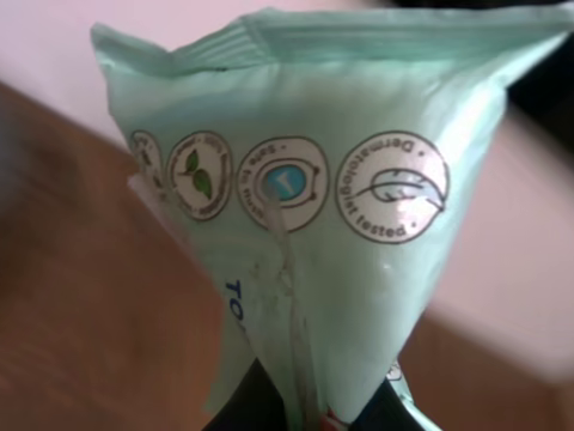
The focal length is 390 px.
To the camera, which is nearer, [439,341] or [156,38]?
[156,38]

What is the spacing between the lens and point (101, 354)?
445 mm

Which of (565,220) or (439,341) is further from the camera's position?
(439,341)

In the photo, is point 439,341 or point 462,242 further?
point 439,341

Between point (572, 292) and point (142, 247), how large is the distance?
807 mm

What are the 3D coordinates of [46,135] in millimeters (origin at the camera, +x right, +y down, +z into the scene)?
(-326, -108, 542)

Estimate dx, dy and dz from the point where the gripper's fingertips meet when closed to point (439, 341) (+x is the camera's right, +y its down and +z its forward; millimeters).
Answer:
(293, 212, 644)

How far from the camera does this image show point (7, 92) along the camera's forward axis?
544mm

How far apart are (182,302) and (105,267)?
0.341 ft

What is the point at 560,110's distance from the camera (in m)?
0.46

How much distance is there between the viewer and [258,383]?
69 millimetres

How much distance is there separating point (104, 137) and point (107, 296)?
0.24m

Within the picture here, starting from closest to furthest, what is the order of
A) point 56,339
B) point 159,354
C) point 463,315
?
1. point 56,339
2. point 159,354
3. point 463,315

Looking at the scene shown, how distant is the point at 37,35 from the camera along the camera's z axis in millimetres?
478

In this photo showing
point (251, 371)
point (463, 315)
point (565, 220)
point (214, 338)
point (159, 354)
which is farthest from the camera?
point (463, 315)

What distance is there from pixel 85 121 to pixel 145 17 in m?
0.20

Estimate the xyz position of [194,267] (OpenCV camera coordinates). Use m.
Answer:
(-0.129, 0.073, 0.555)

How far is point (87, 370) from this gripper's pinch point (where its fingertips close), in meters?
0.42

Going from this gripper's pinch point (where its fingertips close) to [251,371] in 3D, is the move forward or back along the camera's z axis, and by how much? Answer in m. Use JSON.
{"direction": "back", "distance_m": 0.022}

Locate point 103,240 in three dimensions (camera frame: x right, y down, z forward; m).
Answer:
(-0.234, 0.032, 0.510)

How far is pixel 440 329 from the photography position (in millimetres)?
759

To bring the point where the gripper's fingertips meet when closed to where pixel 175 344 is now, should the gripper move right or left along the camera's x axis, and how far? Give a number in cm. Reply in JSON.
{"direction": "left", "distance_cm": 14.3}

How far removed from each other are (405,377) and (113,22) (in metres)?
0.67

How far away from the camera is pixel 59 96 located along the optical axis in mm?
545

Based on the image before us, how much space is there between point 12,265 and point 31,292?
0.125 ft

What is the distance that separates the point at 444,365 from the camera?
71.0 centimetres

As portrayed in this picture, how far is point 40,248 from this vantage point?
0.47 m
